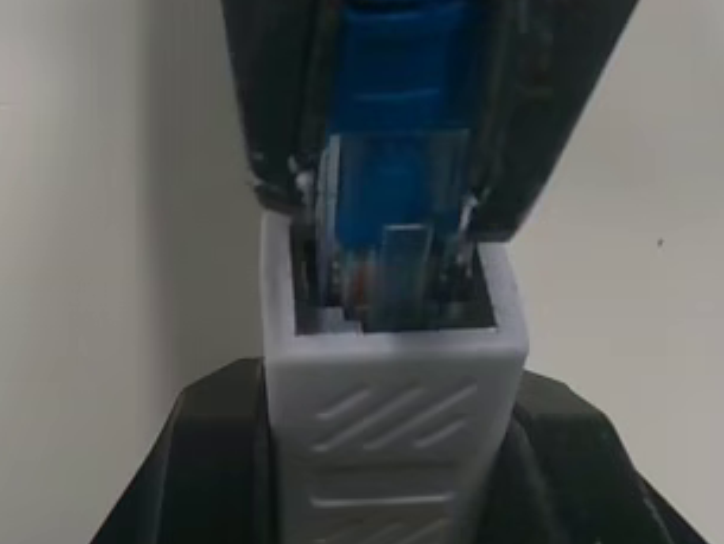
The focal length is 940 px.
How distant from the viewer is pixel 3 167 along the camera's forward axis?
0.390 ft

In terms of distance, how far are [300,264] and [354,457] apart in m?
0.017

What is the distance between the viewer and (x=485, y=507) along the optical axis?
3.31 inches

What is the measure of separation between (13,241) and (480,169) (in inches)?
2.78

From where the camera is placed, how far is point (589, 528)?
0.067 meters

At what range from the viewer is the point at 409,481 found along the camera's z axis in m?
0.080

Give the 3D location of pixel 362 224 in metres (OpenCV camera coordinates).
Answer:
(0.000, -0.003, 0.068)

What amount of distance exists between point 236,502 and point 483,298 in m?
0.024

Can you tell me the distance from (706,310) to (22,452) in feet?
0.253

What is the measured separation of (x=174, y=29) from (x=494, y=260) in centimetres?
8.0

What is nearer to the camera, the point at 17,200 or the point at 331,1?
the point at 331,1

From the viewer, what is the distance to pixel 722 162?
0.399 feet

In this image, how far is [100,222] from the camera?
0.115 meters

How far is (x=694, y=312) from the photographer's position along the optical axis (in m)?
0.108

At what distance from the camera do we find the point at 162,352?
4.10 inches

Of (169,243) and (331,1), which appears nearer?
(331,1)

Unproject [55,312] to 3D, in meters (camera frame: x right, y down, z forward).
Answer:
(-0.036, 0.005, 0.107)

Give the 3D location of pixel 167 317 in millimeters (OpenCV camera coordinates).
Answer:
(-23, 5, 107)

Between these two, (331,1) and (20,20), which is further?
(20,20)

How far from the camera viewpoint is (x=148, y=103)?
12.7 cm
